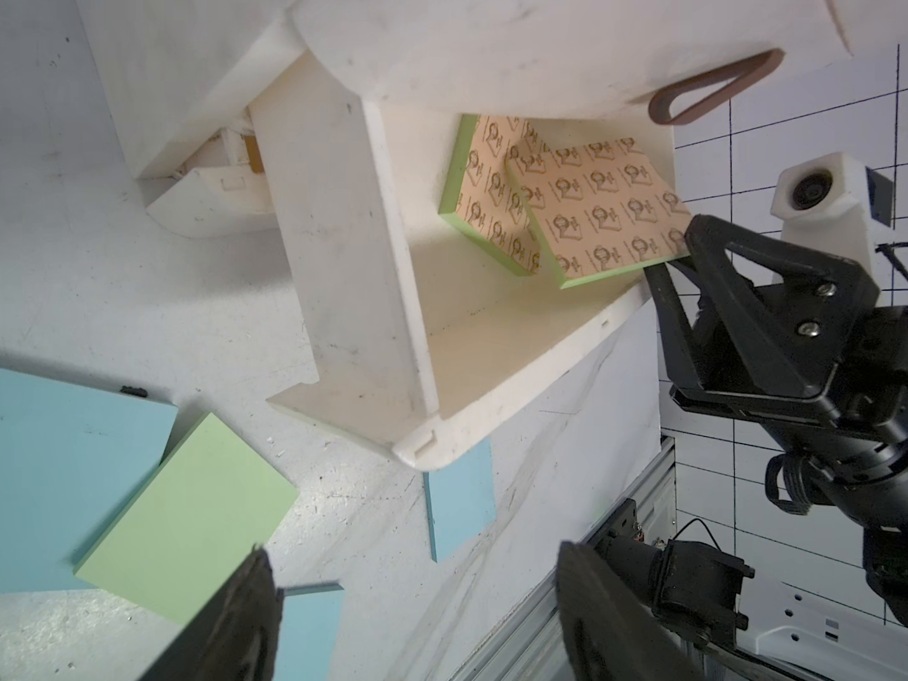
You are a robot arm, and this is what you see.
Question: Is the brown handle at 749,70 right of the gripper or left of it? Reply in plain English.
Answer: To reach the brown handle at 749,70, the hand has to go right.

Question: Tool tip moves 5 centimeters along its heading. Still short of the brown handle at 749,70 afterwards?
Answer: yes

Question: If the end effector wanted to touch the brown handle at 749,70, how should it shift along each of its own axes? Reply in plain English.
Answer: The hand-frame displacement from the fingertips to the brown handle at 749,70 is 10.8 centimeters to the right, 9.4 centimeters up and 9.3 centimeters forward.

